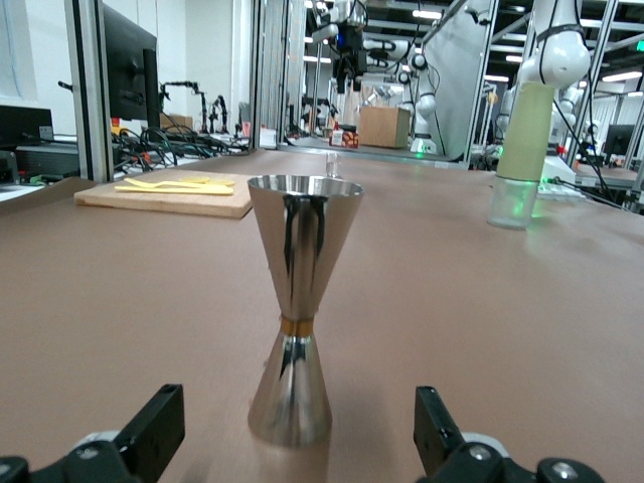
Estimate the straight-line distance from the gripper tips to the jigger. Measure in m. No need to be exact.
0.04 m
